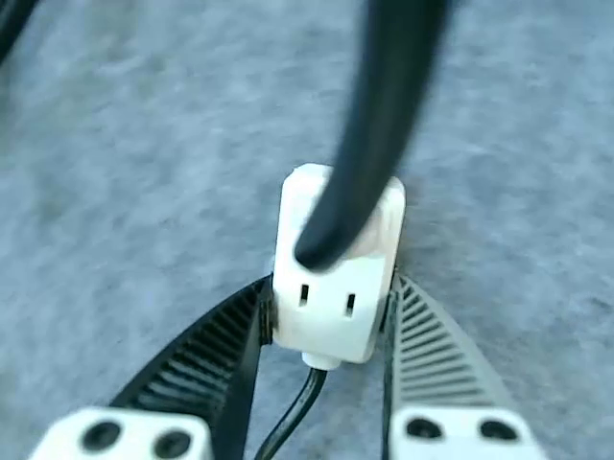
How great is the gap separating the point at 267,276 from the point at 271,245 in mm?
10

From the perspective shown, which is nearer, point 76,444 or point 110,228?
point 76,444

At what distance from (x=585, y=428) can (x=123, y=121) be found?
16.6 cm

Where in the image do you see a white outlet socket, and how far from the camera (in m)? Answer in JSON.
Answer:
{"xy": [331, 321], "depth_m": 0.117}

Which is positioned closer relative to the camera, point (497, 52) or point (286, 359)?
point (497, 52)

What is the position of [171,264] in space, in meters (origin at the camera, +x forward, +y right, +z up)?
(0.143, -0.045, -0.011)

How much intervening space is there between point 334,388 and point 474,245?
0.065m

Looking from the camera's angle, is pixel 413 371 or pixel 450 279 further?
pixel 450 279

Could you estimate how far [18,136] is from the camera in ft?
0.461

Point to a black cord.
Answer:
[379, 126]

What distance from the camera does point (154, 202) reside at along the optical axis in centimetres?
13.7

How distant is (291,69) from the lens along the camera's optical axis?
4.59 inches

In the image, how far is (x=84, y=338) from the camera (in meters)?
0.160

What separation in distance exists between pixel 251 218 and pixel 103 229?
0.052m

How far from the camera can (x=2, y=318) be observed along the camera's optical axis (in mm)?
165

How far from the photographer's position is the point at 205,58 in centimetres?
12.1

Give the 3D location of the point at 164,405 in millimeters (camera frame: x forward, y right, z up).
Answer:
(81, -27, -33)

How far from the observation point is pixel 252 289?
119 mm

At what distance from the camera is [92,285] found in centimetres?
15.2
